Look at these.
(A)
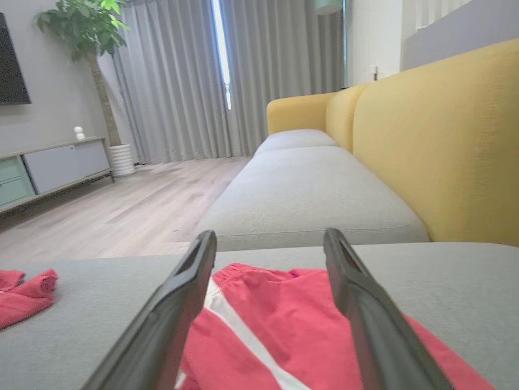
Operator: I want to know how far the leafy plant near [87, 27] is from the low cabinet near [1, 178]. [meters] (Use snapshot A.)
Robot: 1.76 m.
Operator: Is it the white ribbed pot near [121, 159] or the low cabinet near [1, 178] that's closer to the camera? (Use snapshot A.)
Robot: The low cabinet.
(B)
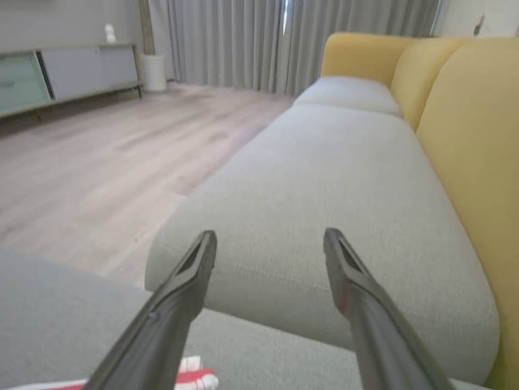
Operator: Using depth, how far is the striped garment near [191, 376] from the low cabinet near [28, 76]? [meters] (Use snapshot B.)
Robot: 2.29 m.
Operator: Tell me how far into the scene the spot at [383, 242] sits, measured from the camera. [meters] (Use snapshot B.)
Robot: 0.41 m.
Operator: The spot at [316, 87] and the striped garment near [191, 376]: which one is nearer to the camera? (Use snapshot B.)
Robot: The striped garment near [191, 376].
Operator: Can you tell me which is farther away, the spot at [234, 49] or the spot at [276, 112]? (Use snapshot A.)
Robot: The spot at [234, 49].
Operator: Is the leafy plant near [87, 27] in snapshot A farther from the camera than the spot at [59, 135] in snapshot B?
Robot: Yes.
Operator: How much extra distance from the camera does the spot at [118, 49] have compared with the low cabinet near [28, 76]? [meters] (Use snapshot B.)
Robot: 0.60 m.
